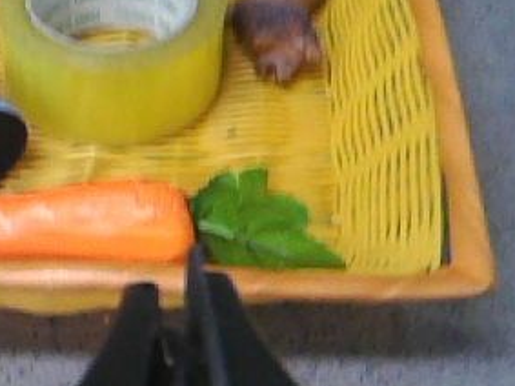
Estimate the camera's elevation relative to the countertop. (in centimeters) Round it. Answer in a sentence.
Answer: It's 32 centimeters up.
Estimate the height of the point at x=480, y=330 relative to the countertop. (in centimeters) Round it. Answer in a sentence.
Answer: Its height is 0 centimeters.
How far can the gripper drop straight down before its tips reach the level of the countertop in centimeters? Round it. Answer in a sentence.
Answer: The drop is 21 centimeters.
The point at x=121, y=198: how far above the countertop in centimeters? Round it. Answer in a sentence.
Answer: Its height is 5 centimeters.
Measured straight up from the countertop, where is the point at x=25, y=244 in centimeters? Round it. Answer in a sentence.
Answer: It's 4 centimeters up.
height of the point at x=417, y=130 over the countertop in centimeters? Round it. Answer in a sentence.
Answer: It's 5 centimeters up.
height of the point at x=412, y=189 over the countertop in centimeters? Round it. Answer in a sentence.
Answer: Its height is 5 centimeters.
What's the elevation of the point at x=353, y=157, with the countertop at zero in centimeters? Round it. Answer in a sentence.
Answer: It's 2 centimeters up.
